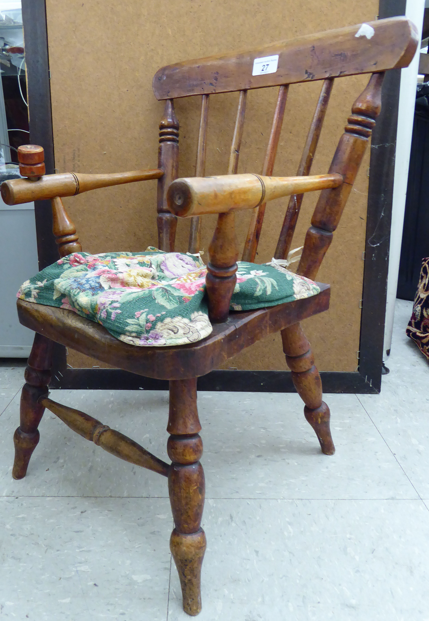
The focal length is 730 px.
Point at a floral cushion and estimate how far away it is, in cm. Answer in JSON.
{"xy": [153, 293], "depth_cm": 81.1}
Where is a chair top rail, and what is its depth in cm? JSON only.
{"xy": [295, 59], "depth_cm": 99.1}
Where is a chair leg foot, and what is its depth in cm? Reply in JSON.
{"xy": [185, 492], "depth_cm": 80.9}
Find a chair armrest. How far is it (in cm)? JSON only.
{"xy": [238, 193], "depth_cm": 72.9}
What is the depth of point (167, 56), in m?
1.189
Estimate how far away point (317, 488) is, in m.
1.021
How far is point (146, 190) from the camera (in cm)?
125.9
